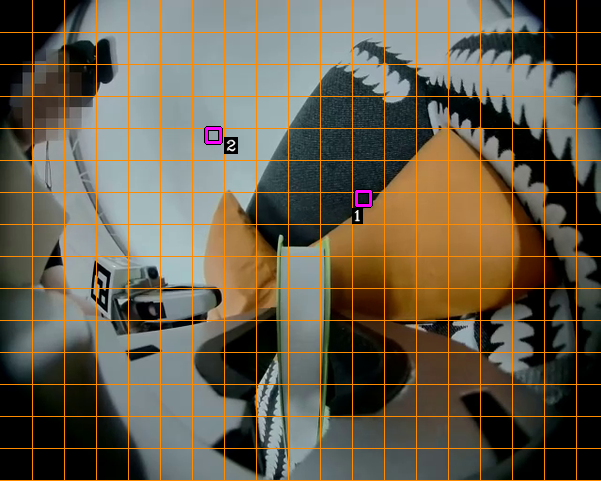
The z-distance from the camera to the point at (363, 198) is 7.6 inches.
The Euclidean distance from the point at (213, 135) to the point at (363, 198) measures 15.1 inches.
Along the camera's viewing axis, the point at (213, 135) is 10.9 inches out.
